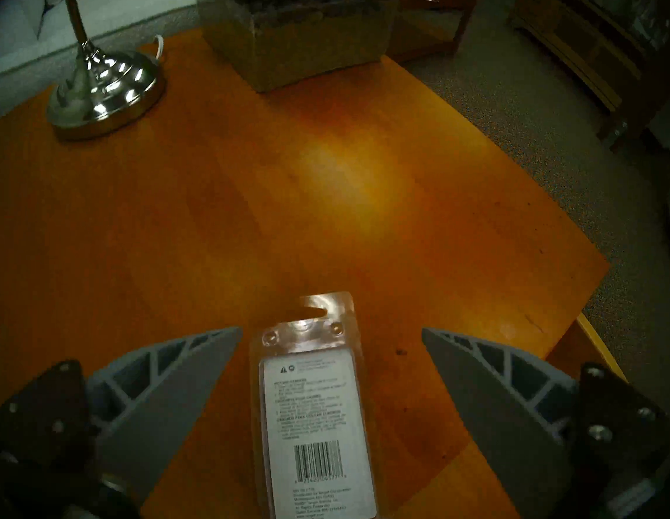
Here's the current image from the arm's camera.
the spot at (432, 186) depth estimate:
11.0 inches.
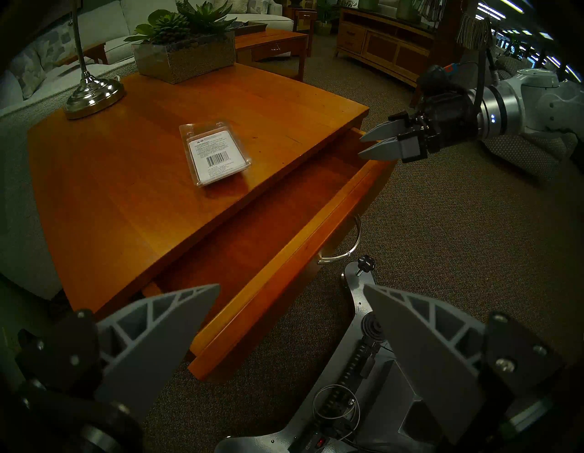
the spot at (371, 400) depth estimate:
20.3 inches.
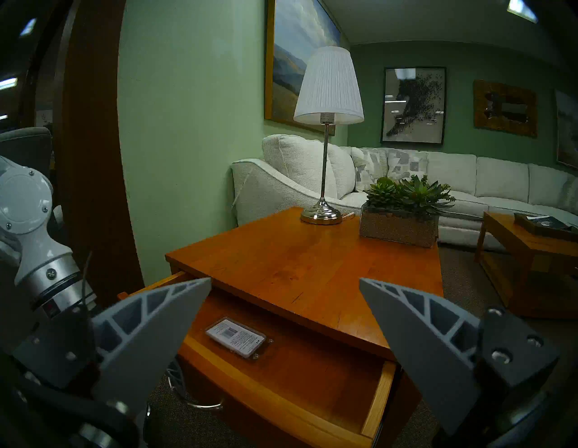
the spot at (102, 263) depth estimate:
25.4 inches.
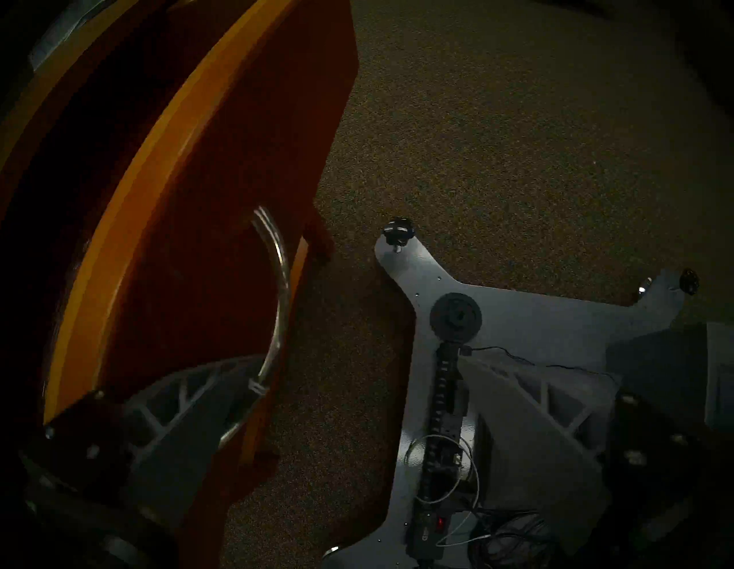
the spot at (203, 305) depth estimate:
3.9 inches.
